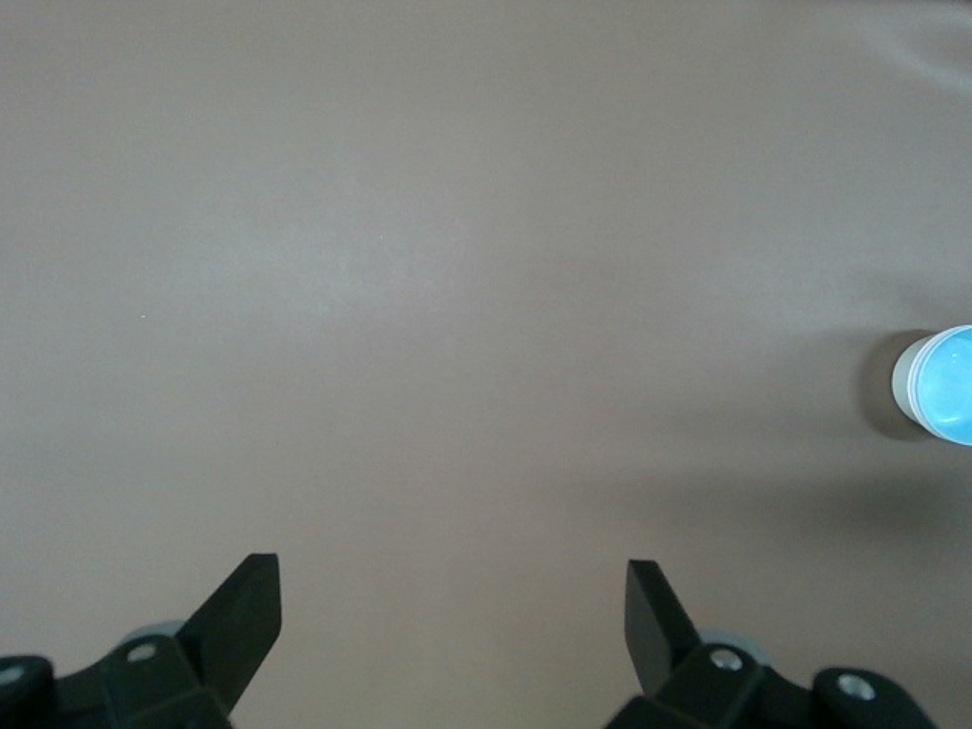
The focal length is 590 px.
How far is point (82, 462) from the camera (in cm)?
67.3
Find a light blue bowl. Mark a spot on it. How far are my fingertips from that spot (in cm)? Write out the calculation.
Where the fingertips would meet: at (453, 593), depth ~ 16.4 cm
Light blue bowl: at (933, 371), depth ~ 57.9 cm
Ahead = object depth - fingertip depth = 57.9 - 16.4 = 41.5 cm
Right of the fingertips ~ 45.0 cm
Down from the fingertips ~ -6.2 cm
Total distance = sqrt(ahead**2 + right**2 + down**2) = sqrt(41.5**2 + 45.0**2 + (-6.2)**2) = 61.5 cm
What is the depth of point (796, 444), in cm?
63.7
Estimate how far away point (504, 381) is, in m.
0.65
